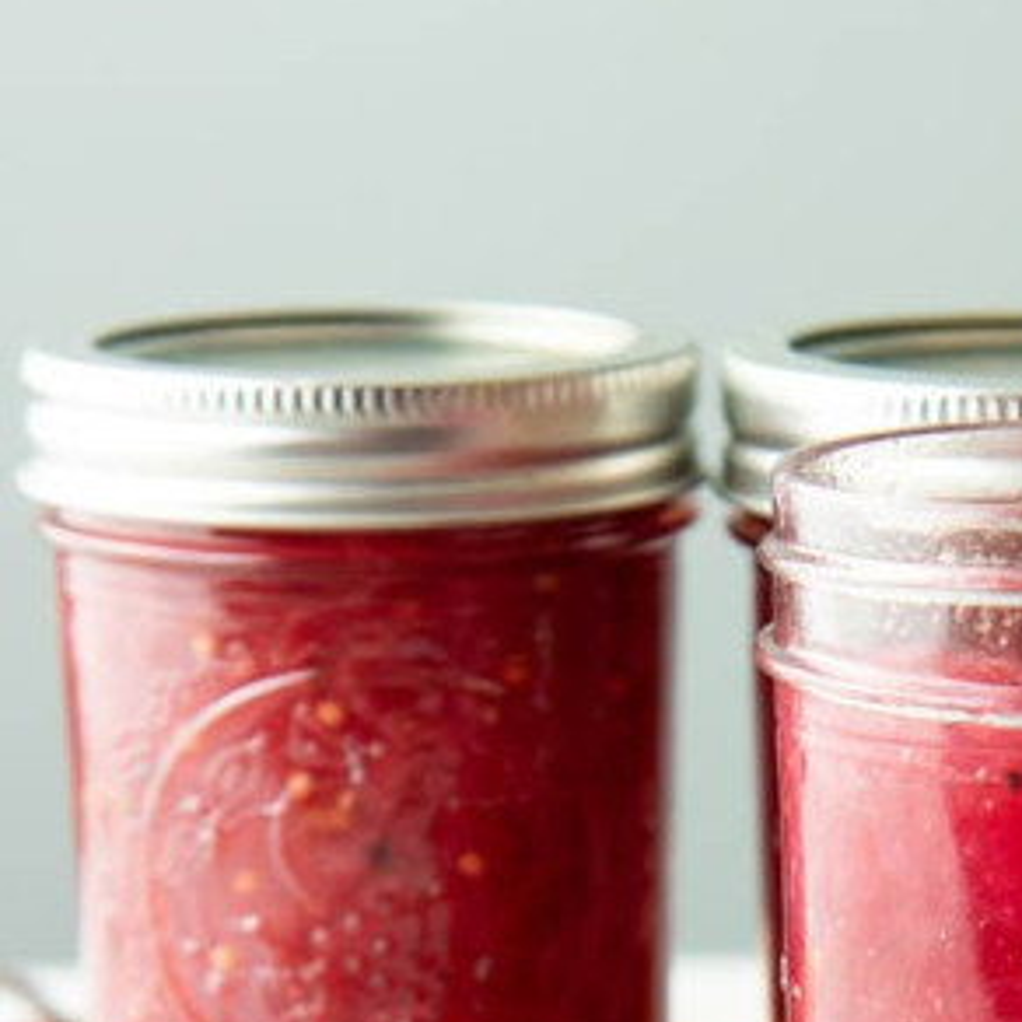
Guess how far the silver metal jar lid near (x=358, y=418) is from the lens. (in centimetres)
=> I'd estimate 58.8 cm.
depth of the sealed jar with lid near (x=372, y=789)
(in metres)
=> I'd estimate 0.592 m.
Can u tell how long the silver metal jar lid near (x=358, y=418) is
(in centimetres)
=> About 6.9 cm.
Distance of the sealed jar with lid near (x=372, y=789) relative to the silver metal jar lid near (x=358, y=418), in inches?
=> It's about 1.5 in.
